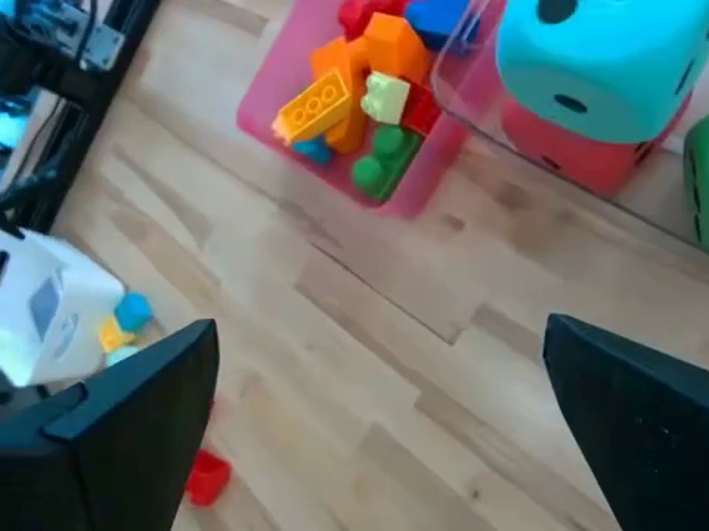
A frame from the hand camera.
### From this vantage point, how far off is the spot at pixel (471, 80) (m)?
0.338m

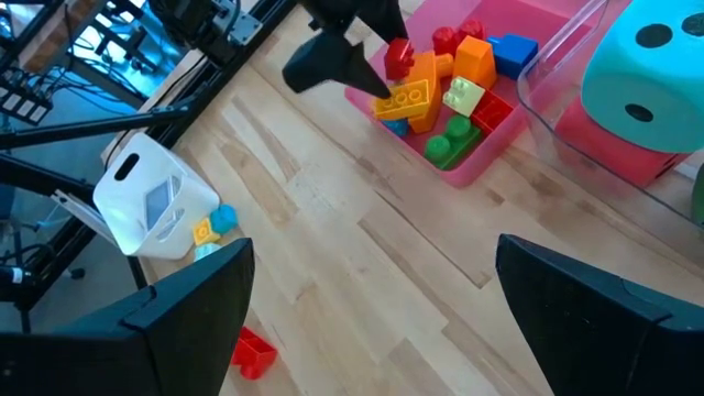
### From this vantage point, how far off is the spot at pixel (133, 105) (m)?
1.593m

